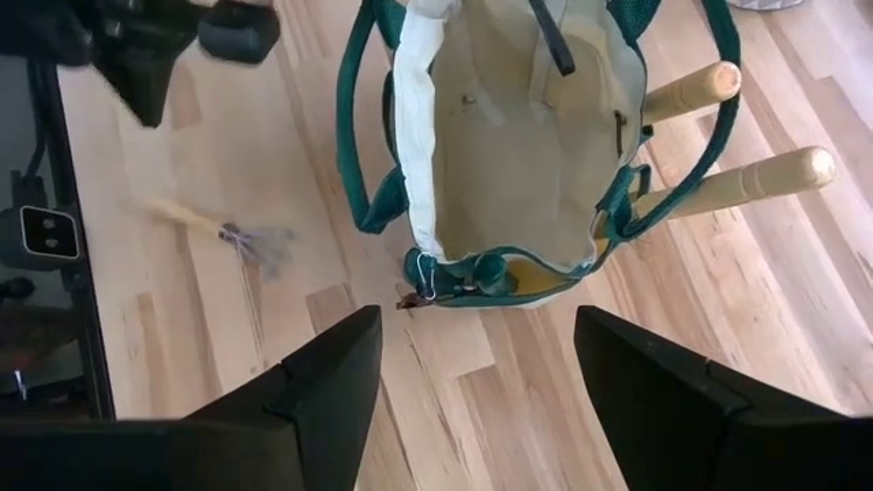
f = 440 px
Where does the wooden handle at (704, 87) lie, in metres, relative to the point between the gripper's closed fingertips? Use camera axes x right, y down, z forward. 0.103, -0.088, 0.083
